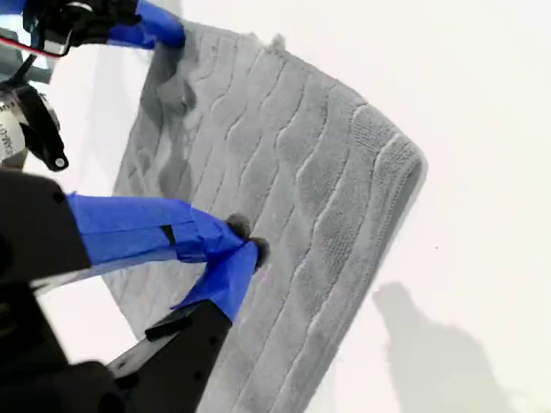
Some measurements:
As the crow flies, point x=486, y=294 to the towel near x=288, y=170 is 5.1 in.
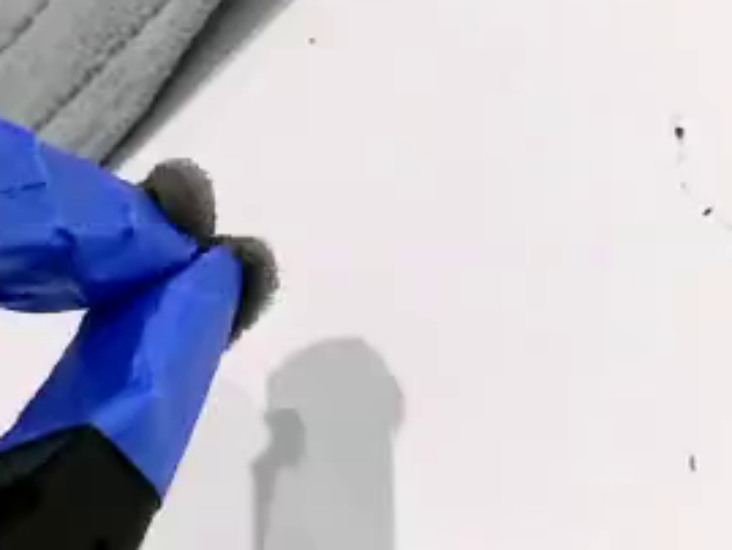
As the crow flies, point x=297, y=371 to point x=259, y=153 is 1.4 in.
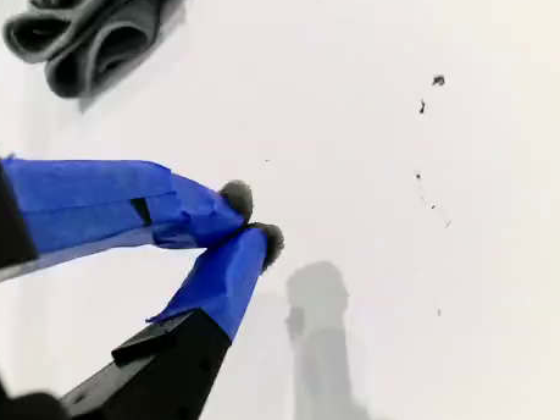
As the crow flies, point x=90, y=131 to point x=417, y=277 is 8.3 in.
